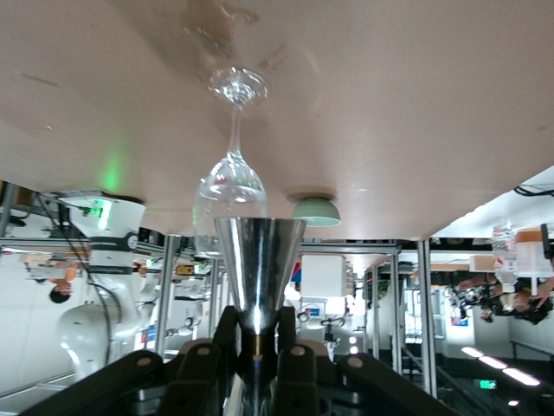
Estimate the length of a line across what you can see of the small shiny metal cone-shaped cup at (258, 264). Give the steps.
Physical span ≈ 4.9 cm
Edge pixels: (256, 335), (260, 218)
Apparent span = √((260 − 256)² + (335 − 218)²) = 117 px
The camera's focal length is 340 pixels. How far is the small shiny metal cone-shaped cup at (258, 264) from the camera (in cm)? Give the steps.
Depth = focal length × physical span ÷ apparent span = 340 × 4.9 ÷ 117 = 14.2 cm
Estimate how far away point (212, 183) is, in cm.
33.9
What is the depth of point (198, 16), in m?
0.287
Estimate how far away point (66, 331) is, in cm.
78.4
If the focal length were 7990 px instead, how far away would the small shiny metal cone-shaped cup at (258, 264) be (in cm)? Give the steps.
Depth = focal length × physical span ÷ apparent span = 7990 × 4.9 ÷ 117 = 334.6 cm
